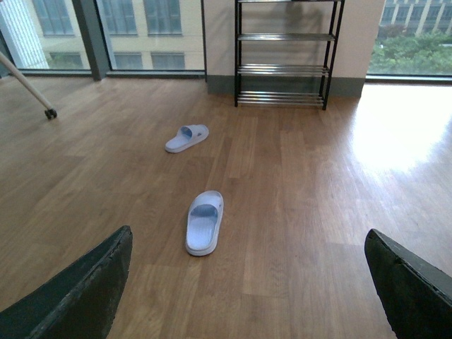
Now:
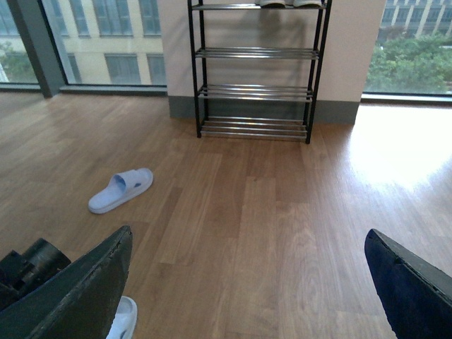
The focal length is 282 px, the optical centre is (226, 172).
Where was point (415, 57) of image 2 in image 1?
[414, 55]
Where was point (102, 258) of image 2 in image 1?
on the gripper
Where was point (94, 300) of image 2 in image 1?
on the gripper
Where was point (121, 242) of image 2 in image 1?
on the gripper
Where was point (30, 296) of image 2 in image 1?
on the gripper
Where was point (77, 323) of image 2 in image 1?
on the gripper
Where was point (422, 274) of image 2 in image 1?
on the gripper
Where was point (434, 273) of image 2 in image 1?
on the gripper
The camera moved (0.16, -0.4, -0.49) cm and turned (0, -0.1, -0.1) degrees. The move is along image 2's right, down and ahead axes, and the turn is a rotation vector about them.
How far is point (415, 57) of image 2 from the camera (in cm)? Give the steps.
Same point in image 1: (414, 55)
Lens distortion: small
Corrected for the turn = (414, 55) rotated by (0, 0.1, 0.1) degrees = (415, 55)
Disparity in y = 55 - 57 = -2 px, too small to triangulate
Estimated depth ≈ 151.2 cm
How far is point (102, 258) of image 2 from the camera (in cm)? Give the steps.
Same point in image 1: it moves with the camera, so can't triangulate
Estimated depth ≈ 7.9 cm
